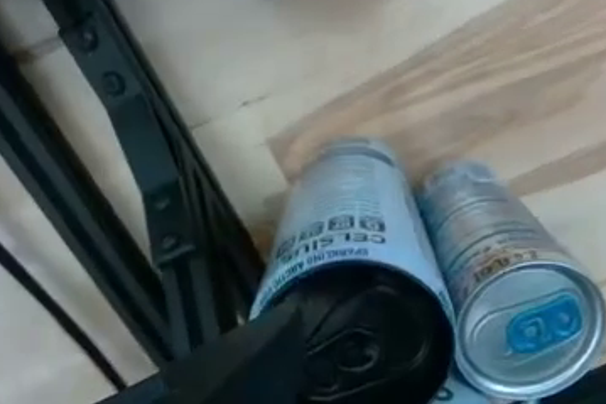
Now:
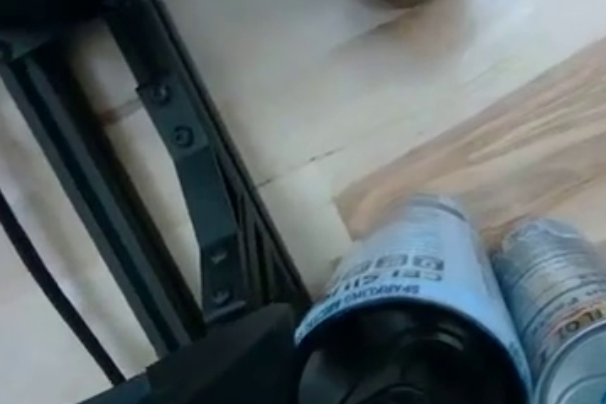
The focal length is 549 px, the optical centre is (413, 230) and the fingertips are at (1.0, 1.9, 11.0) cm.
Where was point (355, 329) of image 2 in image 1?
[318, 286]
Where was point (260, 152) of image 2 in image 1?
[191, 96]
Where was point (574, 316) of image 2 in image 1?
[488, 263]
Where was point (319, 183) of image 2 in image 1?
[252, 126]
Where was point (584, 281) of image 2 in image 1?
[497, 230]
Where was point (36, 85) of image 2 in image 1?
out of view
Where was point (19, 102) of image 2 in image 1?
out of view
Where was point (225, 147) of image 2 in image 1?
[156, 92]
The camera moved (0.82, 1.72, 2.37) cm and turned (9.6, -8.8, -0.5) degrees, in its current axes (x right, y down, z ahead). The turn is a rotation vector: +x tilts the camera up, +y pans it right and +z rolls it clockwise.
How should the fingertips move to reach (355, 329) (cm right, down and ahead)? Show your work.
Same point in image 1: (318, 286)
Lens distortion: small
With the camera's turn undone = (318, 286) rotated by (-9.6, 8.8, 0.5) degrees = (401, 380)
Disparity in y = 380 - 329 = 51 px
Pixels from centre = 380 - 230 = 150 px
Depth = (focal length * move down - pixels from centre * move ahead) / disparity = (549 * 1.72 - 150 * 2.37) / 51 = (944.28 - 355.5) / 51 = 588.78 / 51 = 11.5 cm
Right of the camera = (x - centre x) * depth / focal length = (355 - 413) * 11.5 / 549 = -1.2 cm
Down from the camera = (y - centre y) * depth / focal length = (329 - 230) * 11.5 / 549 = 2.1 cm
From the fingertips = (right, down, depth) - fingertips = (-1.2, 2.1, 11.5) - (1.0, 1.9, 11.0) = (-2.2, 0.2, 0.5) cm
Would the fingertips close on that exact spot? maybe
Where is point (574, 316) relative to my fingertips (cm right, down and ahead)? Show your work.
Same point in image 1: (488, 263)
Lens distortion: small
With the camera's turn undone = (488, 263) rotated by (-9.6, 8.8, 0.5) degrees = (579, 361)
Disparity in y = 361 - 316 = 45 px
Pixels from centre = 361 - 230 = 131 px
Depth = (focal length * move down - pixels from centre * move ahead) / disparity = (549 * 1.72 - 131 * 2.37) / 45 = (944.28 - 310.47) / 45 = 633.81 / 45 = 14.1 cm
Right of the camera = (x - centre x) * depth / focal length = (574 - 413) * 14.1 / 549 = 4.1 cm
Down from the camera = (y - centre y) * depth / focal length = (316 - 230) * 14.1 / 549 = 2.2 cm
From the fingertips = (right, down, depth) - fingertips = (4.1, 2.2, 14.1) - (1.0, 1.9, 11.0) = (3.1, 0.3, 3.1) cm
Would the fingertips close on that exact spot? no
